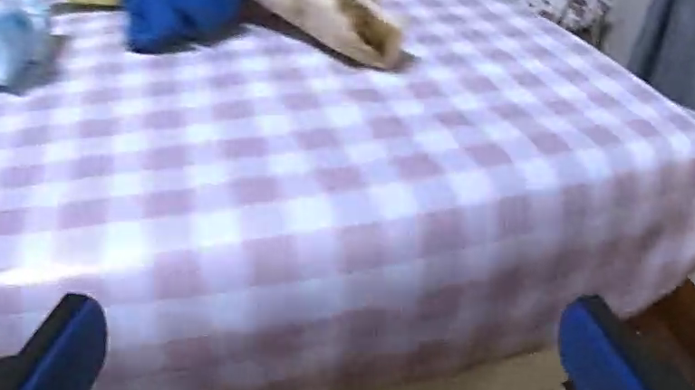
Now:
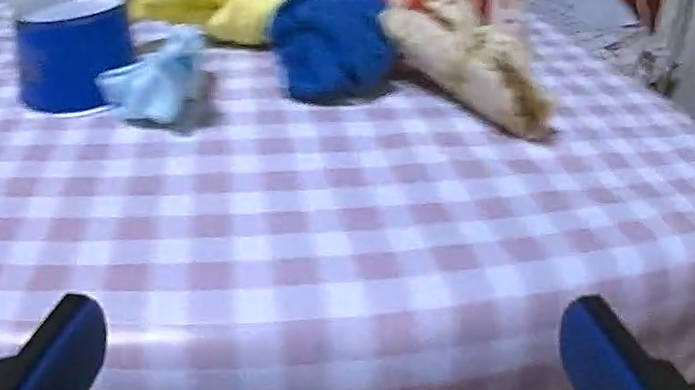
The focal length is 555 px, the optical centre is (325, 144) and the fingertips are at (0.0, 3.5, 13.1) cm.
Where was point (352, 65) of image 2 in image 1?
[188, 9]
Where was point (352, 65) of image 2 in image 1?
[187, 9]
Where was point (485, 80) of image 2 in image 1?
[322, 9]
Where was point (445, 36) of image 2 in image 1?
out of view
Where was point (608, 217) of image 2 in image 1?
[455, 141]
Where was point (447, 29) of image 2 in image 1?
out of view
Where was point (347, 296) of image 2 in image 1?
[129, 235]
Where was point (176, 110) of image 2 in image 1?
[13, 71]
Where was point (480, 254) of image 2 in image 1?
[286, 186]
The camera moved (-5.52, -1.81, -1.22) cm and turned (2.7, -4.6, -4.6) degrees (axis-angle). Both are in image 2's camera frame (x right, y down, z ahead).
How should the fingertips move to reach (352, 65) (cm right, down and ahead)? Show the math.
Same point in image 1: (188, 9)
Lens distortion: small
Without the rotation = (188, 9) rotated by (-2.7, 4.6, 4.6) degrees = (245, 30)
Disparity in x = 245 - 352 = -107 px
Pixels from centre = 245 - 325 = -80 px
Depth = (focal length * move right - pixels from centre * move ahead) / disparity = (555 * (-5.52) - (-80) * (-1.22)) / (-107) = (-3063.6 - 97.6) / (-107) = -3161.2 / (-107) = 29.5 cm
Right of the camera = (x - centre x) * depth / focal length = (352 - 325) * 29.5 / 555 = 1.4 cm
Down from the camera = (y - centre y) * depth / focal length = (65 - 144) * 29.5 / 555 = -4.2 cm
From the fingertips = (right, down, depth) - fingertips = (1.4, -4.2, 29.5) - (0.0, 3.5, 13.1) = (1.4, -7.7, 16.4) cm
Would the fingertips close on that exact spot? no
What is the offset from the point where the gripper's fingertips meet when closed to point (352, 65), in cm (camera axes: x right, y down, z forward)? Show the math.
Same point in image 1: (187, 9)
Lens distortion: small
Without the rotation = (187, 9) rotated by (-2.7, 4.6, 4.6) degrees = (245, 30)
Disparity in x = 245 - 352 = -107 px
Pixels from centre = 245 - 325 = -80 px
Depth = (focal length * move right - pixels from centre * move ahead) / disparity = (555 * (-5.52) - (-80) * (-1.22)) / (-107) = (-3063.6 - 97.6) / (-107) = -3161.2 / (-107) = 29.5 cm
Right of the camera = (x - centre x) * depth / focal length = (352 - 325) * 29.5 / 555 = 1.4 cm
Down from the camera = (y - centre y) * depth / focal length = (65 - 144) * 29.5 / 555 = -4.2 cm
From the fingertips = (right, down, depth) - fingertips = (1.4, -4.2, 29.5) - (0.0, 3.5, 13.1) = (1.4, -7.7, 16.4) cm
Would the fingertips close on that exact spot? no
